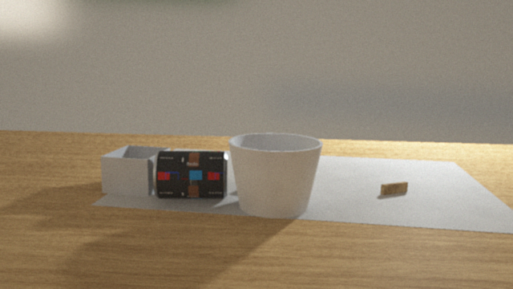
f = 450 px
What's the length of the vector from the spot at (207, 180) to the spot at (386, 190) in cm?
about 29.8 cm
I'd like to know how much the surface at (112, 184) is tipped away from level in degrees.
about 90 deg
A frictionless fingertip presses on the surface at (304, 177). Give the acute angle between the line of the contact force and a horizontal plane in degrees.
about 10 deg
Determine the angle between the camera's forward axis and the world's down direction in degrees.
about 78 deg
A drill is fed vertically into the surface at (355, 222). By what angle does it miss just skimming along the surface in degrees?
about 88 deg
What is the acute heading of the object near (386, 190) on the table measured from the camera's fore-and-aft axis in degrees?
about 65 deg
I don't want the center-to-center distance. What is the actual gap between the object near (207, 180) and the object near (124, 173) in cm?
about 0.5 cm
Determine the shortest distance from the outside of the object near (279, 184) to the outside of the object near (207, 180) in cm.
about 1.0 cm
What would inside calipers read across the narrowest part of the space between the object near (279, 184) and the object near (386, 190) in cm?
about 13.6 cm
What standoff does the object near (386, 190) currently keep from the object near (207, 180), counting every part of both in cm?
about 25.4 cm
